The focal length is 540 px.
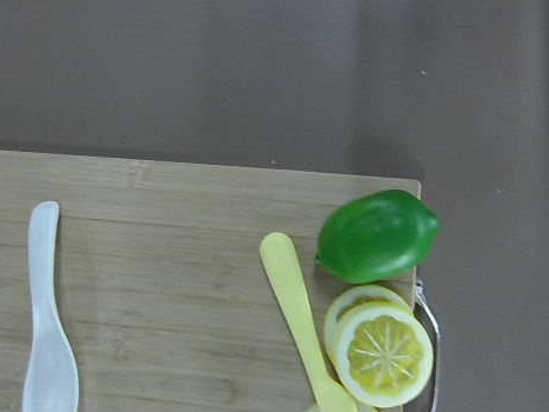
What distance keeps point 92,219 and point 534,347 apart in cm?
30.0

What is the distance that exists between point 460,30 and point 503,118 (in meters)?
0.066

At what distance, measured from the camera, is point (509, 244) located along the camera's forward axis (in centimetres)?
34.7

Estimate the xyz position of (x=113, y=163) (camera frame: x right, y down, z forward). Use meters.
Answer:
(-0.107, -0.029, 0.368)

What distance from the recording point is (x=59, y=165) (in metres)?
0.374

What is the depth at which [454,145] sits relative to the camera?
13.85 inches

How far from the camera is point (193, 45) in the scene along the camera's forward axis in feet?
1.239

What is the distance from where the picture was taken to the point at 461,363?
35.1 centimetres

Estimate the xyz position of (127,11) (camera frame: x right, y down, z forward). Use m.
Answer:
(-0.104, -0.138, 0.385)

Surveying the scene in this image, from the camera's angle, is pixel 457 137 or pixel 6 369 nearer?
pixel 457 137

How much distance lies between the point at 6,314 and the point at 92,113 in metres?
0.147

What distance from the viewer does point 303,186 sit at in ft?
1.149

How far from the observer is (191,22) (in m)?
0.378

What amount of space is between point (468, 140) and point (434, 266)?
0.086 metres

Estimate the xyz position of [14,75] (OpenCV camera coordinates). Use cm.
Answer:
(-18.6, -9.3, 39.7)

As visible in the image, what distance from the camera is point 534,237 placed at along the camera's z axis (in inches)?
13.56

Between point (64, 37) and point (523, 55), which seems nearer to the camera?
point (523, 55)

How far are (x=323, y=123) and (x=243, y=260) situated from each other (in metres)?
0.106

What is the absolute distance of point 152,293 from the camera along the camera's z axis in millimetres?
364

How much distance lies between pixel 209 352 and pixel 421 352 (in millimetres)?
134

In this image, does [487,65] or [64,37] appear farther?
[64,37]
